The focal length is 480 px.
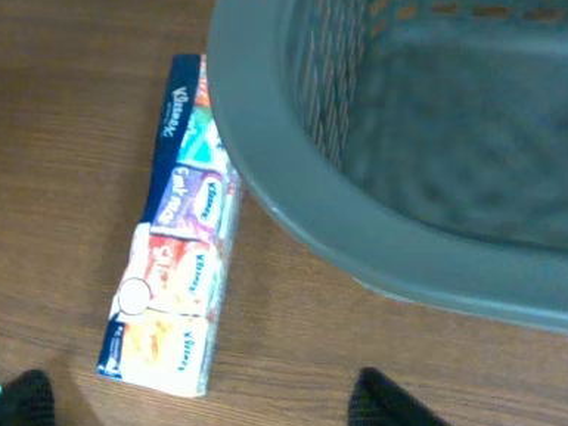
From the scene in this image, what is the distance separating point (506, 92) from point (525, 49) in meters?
0.040

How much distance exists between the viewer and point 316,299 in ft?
1.258

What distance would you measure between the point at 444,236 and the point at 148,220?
273mm

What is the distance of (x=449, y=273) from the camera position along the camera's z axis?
10.8 centimetres

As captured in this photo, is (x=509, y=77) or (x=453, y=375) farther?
(x=509, y=77)

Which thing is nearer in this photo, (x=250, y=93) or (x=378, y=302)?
(x=250, y=93)

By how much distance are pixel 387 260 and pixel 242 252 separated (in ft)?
0.971

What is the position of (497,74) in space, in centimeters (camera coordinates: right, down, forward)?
(16.5, -10.8, 40.1)

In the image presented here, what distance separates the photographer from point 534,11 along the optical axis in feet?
1.273

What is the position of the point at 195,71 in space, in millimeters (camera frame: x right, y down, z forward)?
(-73, -115, 387)

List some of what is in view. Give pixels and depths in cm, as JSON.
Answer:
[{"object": "long colourful tissue pack", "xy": [177, 241], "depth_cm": 34.2}]

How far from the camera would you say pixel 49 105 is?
45.4 centimetres

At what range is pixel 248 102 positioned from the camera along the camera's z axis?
0.402 ft

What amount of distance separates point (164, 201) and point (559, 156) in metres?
0.292

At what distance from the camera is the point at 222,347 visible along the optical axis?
0.374 metres

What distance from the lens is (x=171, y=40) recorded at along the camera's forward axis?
1.539 feet

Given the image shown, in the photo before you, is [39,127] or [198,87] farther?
[39,127]

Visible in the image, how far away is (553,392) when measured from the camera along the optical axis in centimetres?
35.7
